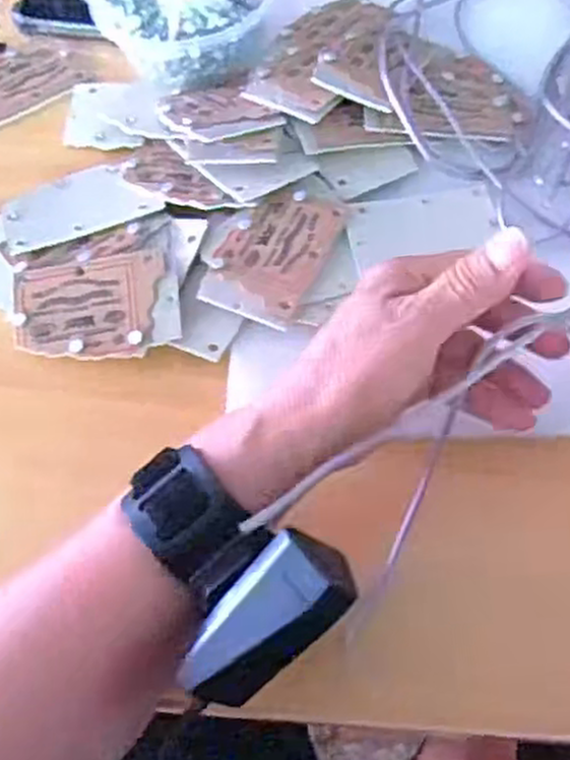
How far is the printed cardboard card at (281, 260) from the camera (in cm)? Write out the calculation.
Endpoints: (299, 193), (237, 315)
True size: about 7.3 cm
Size in the image = sqrt((299 - 237)^2 + (315 - 193)^2) = 137 px
Focal length: about 770 px
Distance from the camera = focal length * true size / size in the image = 770 * 7.3 / 137 = 41.0 cm
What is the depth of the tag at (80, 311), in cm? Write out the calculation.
Endpoints: (13, 307), (156, 306)
True size: about 7.3 cm
Size in the image = sqrt((156 - 13)^2 + (307 - 306)^2) = 143 px
Distance from the camera = focal length * true size / size in the image = 770 * 7.3 / 143 = 39.3 cm
